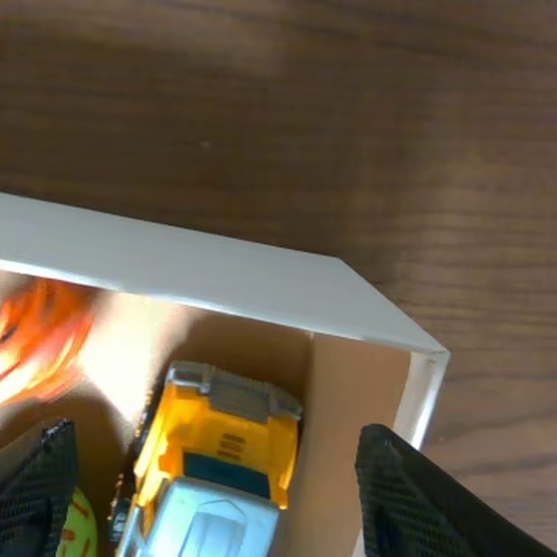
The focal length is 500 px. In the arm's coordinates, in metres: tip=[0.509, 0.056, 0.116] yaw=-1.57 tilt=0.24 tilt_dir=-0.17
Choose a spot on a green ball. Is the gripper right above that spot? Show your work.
Green ball: at (85, 533)
Spot straight below the gripper: (203, 302)
Error right in the picture ~ -0.049 m
Error up in the picture ~ -0.092 m
Picture right, in the arm's axes = (cos(yaw), sin(yaw)) = (cos(-1.57), sin(-1.57)) = (0.001, -1.000)
Picture up, in the arm's axes = (-sin(yaw), cos(yaw)) = (1.000, 0.001)
Move = error right * picture right + error up * picture up = -0.049 * (0.001, -1.000) + (-0.092) * (1.000, 0.001) = (-0.092, 0.049) m
Goal = tip + move = (0.509, 0.056) + (-0.092, 0.049) = (0.417, 0.105) m
Length of the move = sqrt((-0.092)**2 + 0.049**2) = 0.104 m
Lined up (within 0.02 m)? 0.104 >= 0.02, so no
